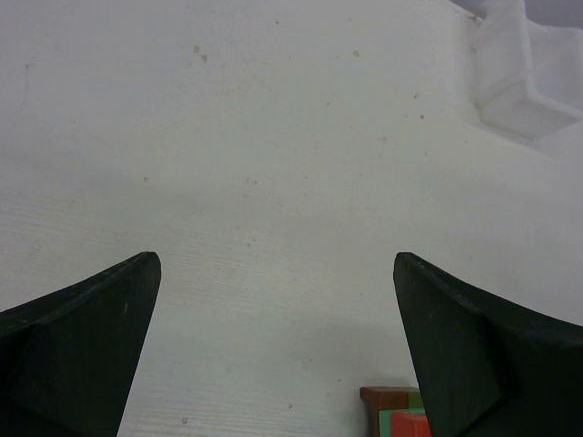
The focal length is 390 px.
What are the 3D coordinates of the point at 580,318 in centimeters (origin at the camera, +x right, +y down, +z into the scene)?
(37.0, 12.8, 49.2)

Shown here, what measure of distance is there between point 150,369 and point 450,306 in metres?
0.259

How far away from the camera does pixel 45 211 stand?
284 millimetres

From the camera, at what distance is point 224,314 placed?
12.53 inches

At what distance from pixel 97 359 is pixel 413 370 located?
0.335 meters

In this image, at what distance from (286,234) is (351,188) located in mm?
90

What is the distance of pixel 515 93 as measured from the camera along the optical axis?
0.455m

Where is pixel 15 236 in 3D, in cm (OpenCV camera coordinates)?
(-19.4, 1.3, 27.3)

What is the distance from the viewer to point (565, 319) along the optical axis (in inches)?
18.91

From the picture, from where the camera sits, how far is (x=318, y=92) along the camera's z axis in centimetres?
41.1

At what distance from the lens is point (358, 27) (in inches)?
17.99

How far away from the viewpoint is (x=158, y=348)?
29.3cm

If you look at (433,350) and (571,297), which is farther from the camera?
(571,297)

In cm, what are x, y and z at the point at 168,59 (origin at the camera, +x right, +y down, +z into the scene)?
(-11.2, -14.4, 35.1)

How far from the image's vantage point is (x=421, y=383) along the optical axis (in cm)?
12.0

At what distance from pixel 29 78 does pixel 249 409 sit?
12.27 inches

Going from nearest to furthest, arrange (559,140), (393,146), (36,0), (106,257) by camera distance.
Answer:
(106,257) < (36,0) < (393,146) < (559,140)

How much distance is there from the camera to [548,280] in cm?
48.6

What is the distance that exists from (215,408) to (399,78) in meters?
0.402

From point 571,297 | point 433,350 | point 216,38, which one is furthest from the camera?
point 571,297

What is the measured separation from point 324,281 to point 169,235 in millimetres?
144

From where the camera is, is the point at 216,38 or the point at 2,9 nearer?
the point at 2,9

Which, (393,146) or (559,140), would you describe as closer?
(393,146)
